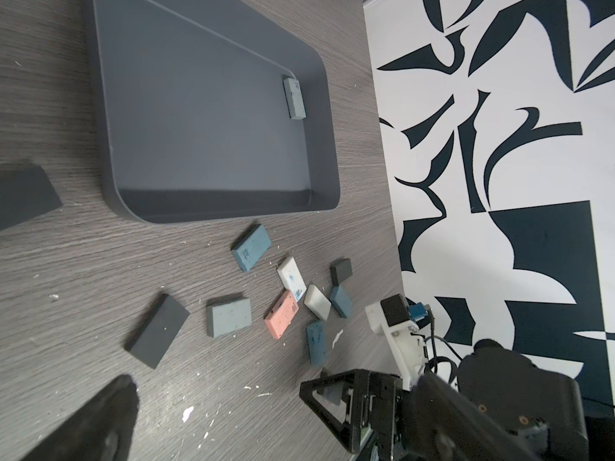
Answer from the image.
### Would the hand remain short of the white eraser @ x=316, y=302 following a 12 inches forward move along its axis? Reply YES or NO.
NO

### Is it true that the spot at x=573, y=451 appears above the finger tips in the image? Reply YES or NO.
NO.

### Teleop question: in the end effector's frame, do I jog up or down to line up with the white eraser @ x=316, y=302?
Go down.

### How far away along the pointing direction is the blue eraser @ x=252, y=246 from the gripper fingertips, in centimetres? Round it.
19 centimetres or so.

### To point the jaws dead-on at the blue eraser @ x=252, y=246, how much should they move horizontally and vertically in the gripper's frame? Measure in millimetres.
Move 18 millimetres left and 60 millimetres down.

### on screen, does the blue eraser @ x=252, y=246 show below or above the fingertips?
The blue eraser @ x=252, y=246 appears above the fingertips in the photo.

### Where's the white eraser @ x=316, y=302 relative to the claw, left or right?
Pretty sure it's right.

